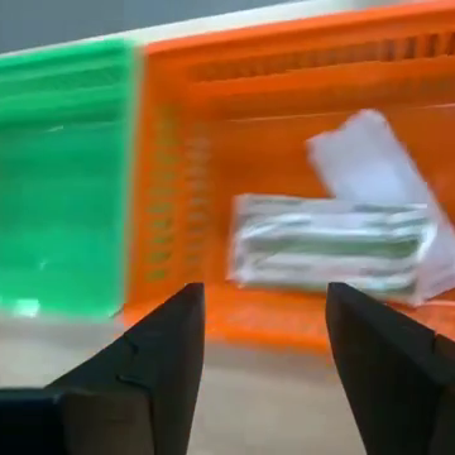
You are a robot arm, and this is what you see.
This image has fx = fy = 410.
The grey printed packet at (307, 242) is the target; the vertical direction the plain white packet at (360, 159) needs to travel in the image is down.
In image terms, to be aligned with the gripper, the plain white packet at (360, 159) must travel to the left.
Decreasing the gripper's distance from the grey printed packet at (307, 242) requires a lateral move to the right.
